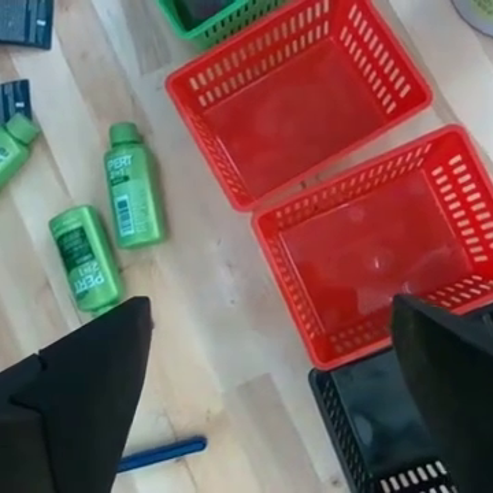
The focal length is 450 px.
Measure the sideways offset of the black basket at (351, 425) from the jaws. Use cm. right by 7.3
Along the direction of approach, how far does the black basket at (351, 425) lie ahead of the tips? Use cm. 16.8
In the wrist camera's image, what's the vertical gap between the black basket at (351, 425) and the gripper's pointing direction? Use cm. down by 18.6
